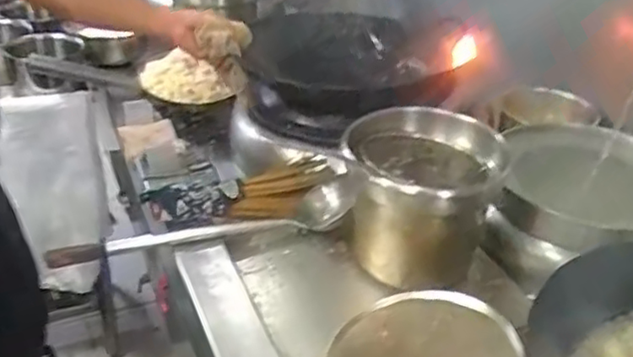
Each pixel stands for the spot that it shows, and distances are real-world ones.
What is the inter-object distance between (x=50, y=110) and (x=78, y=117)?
5.5 cm

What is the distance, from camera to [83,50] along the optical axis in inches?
62.74

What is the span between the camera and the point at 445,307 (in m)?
0.880

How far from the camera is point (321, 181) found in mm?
1167

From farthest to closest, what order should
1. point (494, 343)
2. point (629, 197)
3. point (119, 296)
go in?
point (119, 296)
point (629, 197)
point (494, 343)

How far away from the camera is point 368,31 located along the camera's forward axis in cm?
151.9

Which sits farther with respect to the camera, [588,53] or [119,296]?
[119,296]

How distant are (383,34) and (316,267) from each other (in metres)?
0.714

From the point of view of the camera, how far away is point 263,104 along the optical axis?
1315 millimetres

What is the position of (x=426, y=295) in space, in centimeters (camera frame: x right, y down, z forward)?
(14.8, 15.8, 88.8)

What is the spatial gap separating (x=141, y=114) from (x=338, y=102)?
40.8cm

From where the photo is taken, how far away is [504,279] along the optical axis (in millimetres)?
1049

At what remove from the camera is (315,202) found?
1132mm

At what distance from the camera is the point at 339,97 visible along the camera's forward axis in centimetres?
127.3

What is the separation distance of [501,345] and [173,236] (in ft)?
1.644

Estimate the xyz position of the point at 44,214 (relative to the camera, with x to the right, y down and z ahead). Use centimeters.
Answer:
(-60.7, 8.1, 151.4)

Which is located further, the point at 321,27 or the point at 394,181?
the point at 321,27

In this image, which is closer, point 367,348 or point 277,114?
point 367,348

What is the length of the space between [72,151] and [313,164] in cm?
60.1

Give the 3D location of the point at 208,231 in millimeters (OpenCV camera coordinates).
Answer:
(-167, 82, 1032)

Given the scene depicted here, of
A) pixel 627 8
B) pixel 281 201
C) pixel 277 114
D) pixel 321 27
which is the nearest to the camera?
pixel 281 201

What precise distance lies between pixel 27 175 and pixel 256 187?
1.976 feet

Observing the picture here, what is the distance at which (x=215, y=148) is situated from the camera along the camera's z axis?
1401 mm
